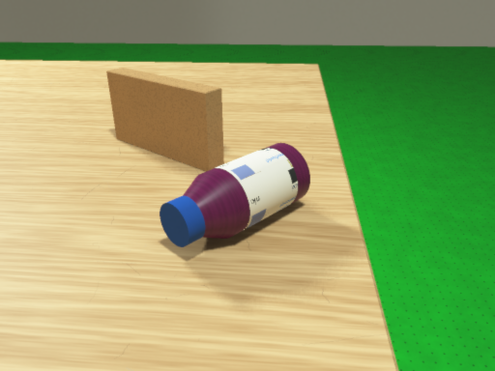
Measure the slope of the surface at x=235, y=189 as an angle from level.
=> 45 deg
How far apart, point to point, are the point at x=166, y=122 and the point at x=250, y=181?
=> 15.4 cm
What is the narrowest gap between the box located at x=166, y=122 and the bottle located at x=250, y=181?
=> 5.7 cm
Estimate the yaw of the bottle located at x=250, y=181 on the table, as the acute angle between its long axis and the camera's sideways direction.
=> 45 deg
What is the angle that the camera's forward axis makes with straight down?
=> 63 deg
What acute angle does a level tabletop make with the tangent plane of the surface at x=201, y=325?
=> 0 deg
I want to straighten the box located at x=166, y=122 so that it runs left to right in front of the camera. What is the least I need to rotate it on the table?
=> 39 deg
